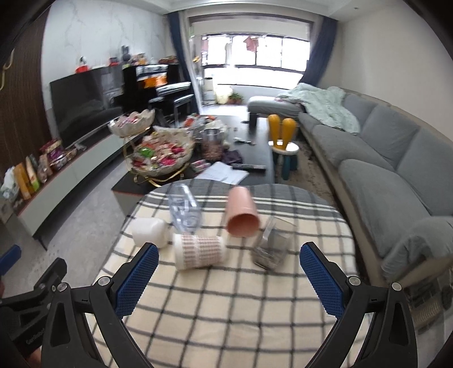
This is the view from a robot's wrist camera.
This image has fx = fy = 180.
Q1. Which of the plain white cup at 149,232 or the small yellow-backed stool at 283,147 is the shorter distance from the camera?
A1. the plain white cup

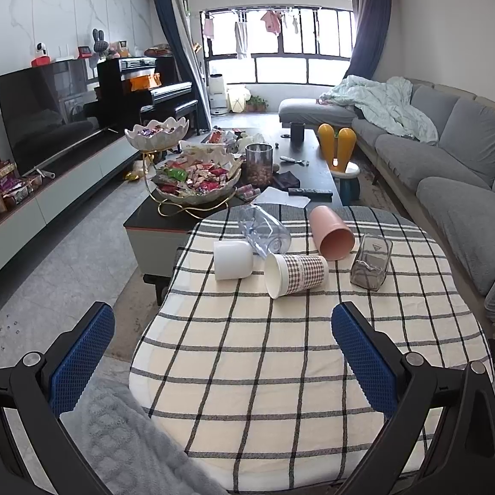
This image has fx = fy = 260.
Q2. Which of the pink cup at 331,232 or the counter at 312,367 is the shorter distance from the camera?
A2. the counter

